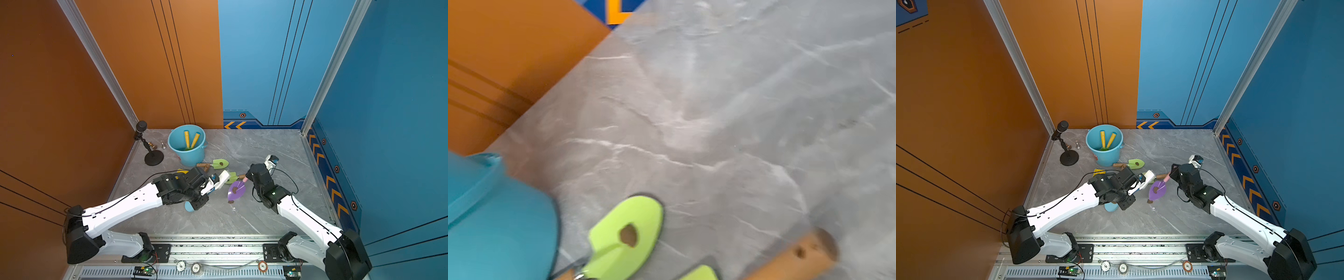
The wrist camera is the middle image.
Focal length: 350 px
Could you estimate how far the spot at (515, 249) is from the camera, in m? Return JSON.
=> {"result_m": 0.391}
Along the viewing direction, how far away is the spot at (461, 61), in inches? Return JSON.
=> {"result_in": 21.9}
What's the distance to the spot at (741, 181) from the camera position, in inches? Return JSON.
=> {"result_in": 12.0}
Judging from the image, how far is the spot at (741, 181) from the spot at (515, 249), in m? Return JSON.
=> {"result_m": 0.251}
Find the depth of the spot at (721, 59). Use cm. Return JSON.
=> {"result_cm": 37.3}
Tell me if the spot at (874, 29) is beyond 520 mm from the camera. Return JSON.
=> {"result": false}
